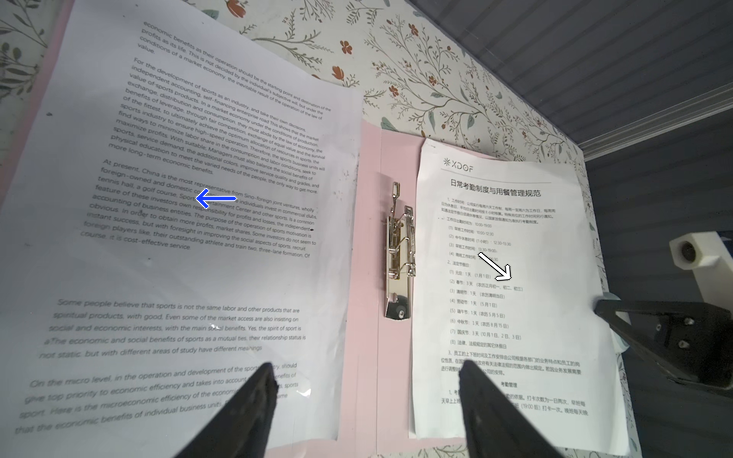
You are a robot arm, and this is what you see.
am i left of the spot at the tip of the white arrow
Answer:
Yep.
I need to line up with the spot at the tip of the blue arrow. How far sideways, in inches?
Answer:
Roughly 4.8 inches left.
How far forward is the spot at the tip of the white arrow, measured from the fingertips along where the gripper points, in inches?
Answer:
7.5 inches ahead.
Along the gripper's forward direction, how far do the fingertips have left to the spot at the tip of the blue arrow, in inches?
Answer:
4.7 inches along the approach axis.
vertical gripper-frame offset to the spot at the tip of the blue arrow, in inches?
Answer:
Roughly 0.8 inches up.
